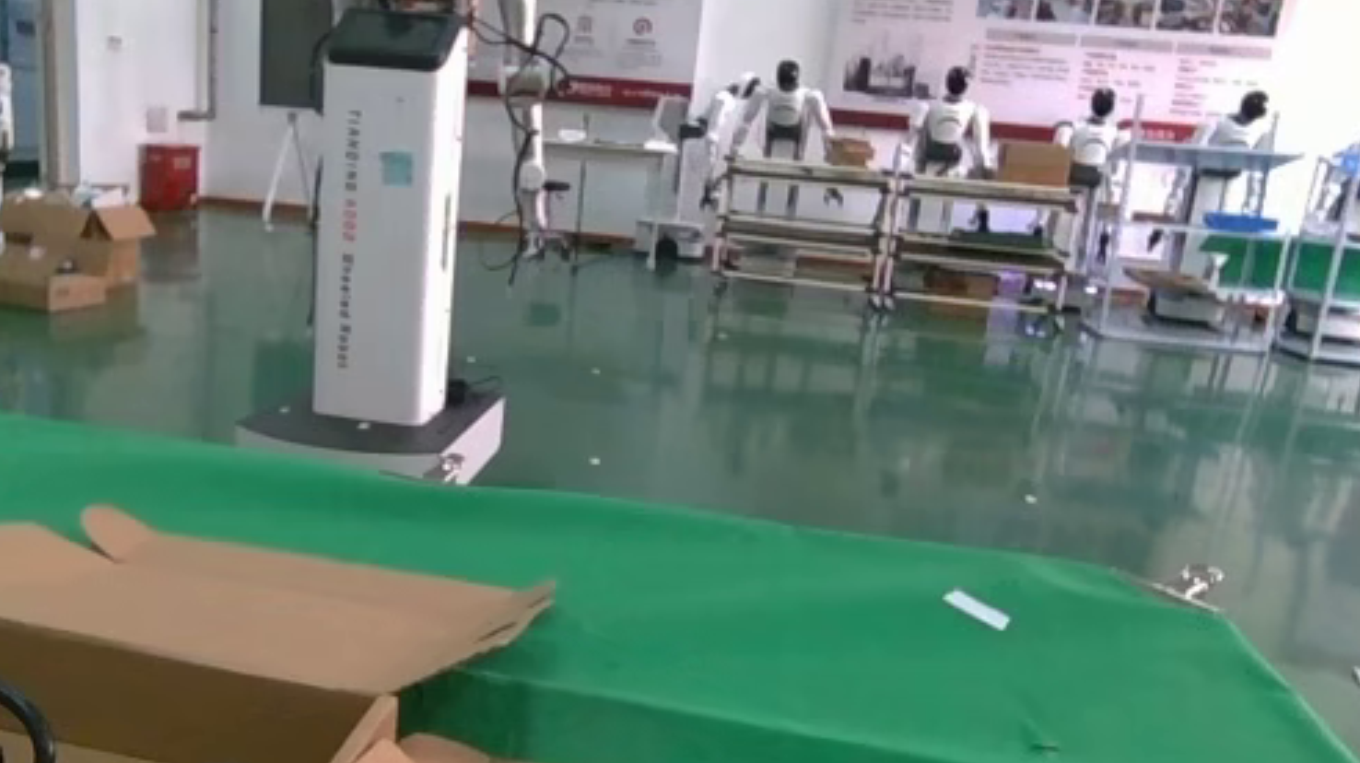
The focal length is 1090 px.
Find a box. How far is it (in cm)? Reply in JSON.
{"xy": [1032, 161], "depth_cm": 567.9}
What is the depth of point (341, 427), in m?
2.586
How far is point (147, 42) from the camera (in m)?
6.719
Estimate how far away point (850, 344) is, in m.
5.056
